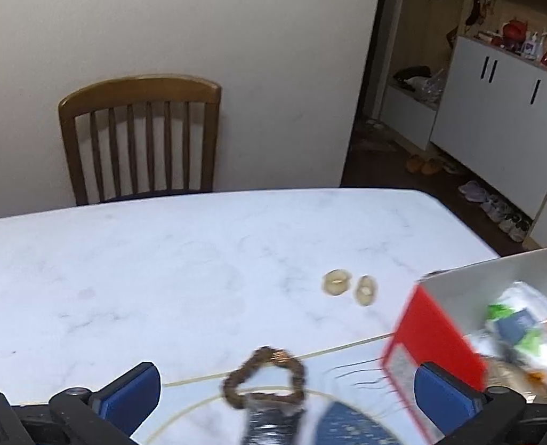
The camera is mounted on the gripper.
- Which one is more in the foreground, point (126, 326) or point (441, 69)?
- point (126, 326)
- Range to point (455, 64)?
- 223 cm
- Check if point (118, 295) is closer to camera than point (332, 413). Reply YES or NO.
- NO
